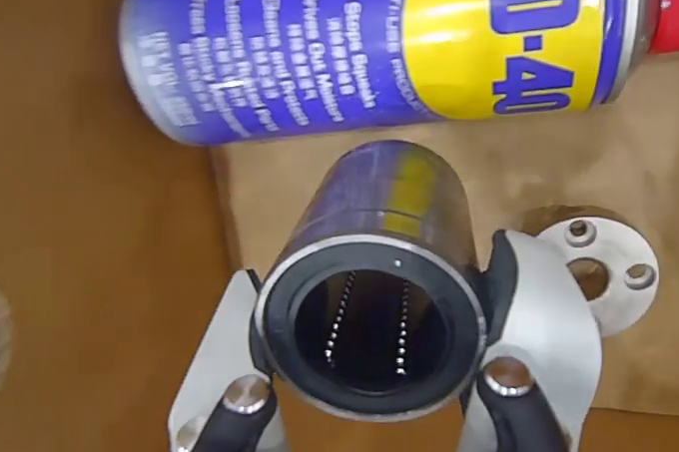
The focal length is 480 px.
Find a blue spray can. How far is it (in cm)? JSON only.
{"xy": [525, 3], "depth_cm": 12.1}
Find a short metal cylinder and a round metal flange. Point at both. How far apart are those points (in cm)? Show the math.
Short metal cylinder: pixel (369, 314), depth ~ 12.1 cm
Round metal flange: pixel (614, 266), depth ~ 18.9 cm
Offset in the image plane ~ 9.8 cm
Depth offset = 18.9 - 12.1 = 6.8 cm
Distance = sqrt(offset in the image plane**2 + depth offset**2) = sqrt(9.8**2 + 6.8**2) = 11.9 cm
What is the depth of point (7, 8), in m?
0.136
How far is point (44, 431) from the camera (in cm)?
15.6
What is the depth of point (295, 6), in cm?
13.5
